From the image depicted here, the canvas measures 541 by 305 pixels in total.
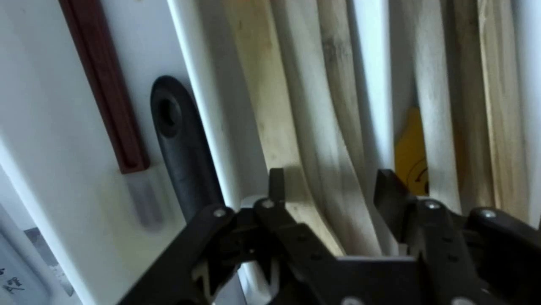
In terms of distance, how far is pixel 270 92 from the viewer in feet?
0.512

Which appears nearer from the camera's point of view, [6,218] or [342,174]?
[342,174]

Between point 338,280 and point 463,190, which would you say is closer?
point 338,280

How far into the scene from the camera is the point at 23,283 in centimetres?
20.7

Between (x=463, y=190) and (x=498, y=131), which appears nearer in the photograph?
(x=498, y=131)

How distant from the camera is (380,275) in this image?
0.089m

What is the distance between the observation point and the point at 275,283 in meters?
0.104

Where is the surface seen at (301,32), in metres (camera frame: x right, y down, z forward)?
(0.014, -0.059, 0.152)

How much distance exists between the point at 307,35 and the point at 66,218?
0.159 m

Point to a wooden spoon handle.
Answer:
(271,123)

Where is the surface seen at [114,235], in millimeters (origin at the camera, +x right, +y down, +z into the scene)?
(-104, 54, 204)

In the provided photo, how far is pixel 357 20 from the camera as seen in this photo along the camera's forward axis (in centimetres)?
15.6

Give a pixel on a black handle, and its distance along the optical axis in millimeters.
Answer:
(181,144), 174 millimeters

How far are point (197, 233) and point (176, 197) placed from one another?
103 mm

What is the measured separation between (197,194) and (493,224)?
0.140 meters

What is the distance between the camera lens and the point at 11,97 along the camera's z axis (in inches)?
5.79

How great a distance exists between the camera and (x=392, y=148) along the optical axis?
17.0 cm

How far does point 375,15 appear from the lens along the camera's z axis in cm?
14.6

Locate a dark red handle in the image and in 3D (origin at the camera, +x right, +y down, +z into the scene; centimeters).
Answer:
[105,89], at (-9.2, -3.6, 17.2)

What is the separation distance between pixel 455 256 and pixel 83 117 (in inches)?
7.51
